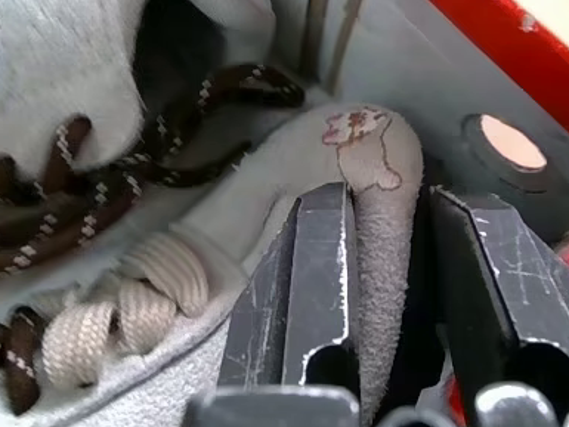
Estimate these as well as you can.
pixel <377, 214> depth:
0.095 m
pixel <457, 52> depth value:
0.112 m
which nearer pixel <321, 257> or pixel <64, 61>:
pixel <321, 257>
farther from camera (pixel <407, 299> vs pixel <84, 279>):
pixel <84, 279>
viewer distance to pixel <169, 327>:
0.109 m
